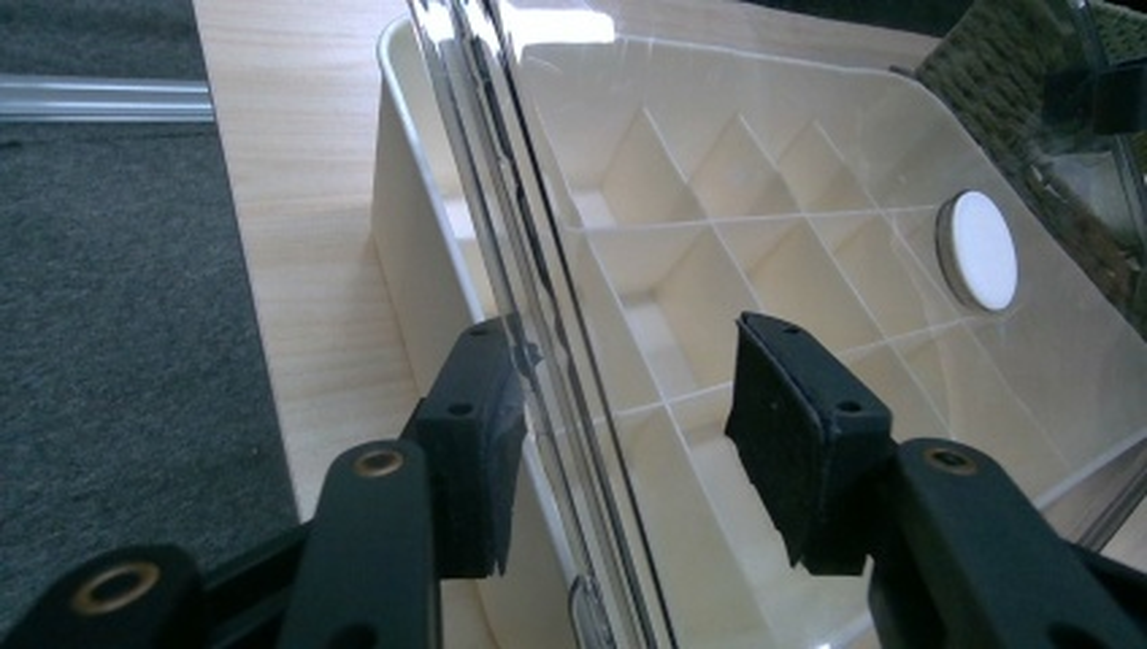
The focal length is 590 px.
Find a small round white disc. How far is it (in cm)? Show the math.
Pixel: (977, 250)
Edge pixels: (963, 196), (991, 309)
Size in pixels = sqrt((991 - 963)^2 + (309 - 196)^2) = 116 px
True size: about 5.7 cm
Distance = focal length * true size / size in pixels = 590 * 5.7 / 116 = 29.0 cm
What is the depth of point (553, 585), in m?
0.098
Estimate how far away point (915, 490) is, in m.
0.062
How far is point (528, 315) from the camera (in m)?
0.084
